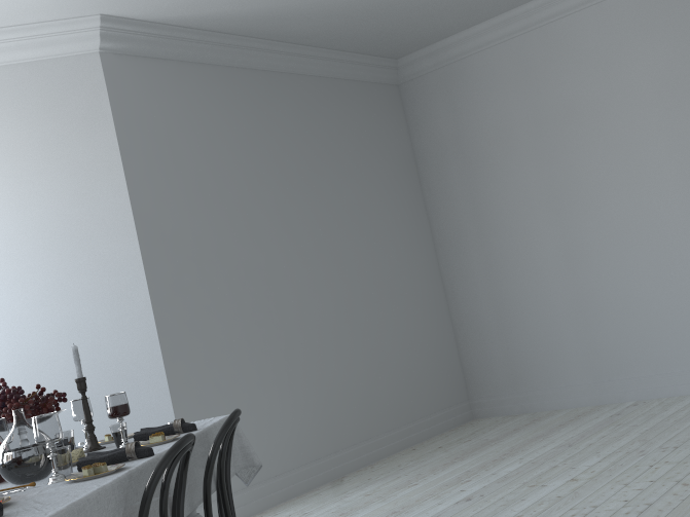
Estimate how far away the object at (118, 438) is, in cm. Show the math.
Edges: (99, 441), (133, 441)
Physical span ≈ 14.5 cm
Apparent span = 133 - 99 = 34 px
Focal length ≈ 910 px
Depth = focal length × physical span / apparent span = 910 × 14.5 / 34 = 388.1 cm
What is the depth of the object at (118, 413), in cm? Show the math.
Edges: (115, 392), (123, 444)
Physical span ≈ 19.7 cm
Apparent span = √((123 - 115)² + (444 - 392)²) = 53 px
Depth = focal length × physical span / apparent span = 910 × 19.7 / 53 = 338.2 cm
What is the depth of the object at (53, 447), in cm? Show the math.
Edges: (42, 414), (61, 481)
Physical span ≈ 22.0 cm
Apparent span = √((61 - 42)² + (481 - 414)²) = 70 px
Depth = focal length × physical span / apparent span = 910 × 22.0 / 70 = 286.0 cm
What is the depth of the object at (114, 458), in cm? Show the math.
Edges: (75, 464), (151, 447)
Physical span ≈ 26.0 cm
Apparent span = √((151 - 75)² + (464 - 447)²) = 78 px
Depth = focal length × physical span / apparent span = 910 × 26.0 / 78 = 303.3 cm
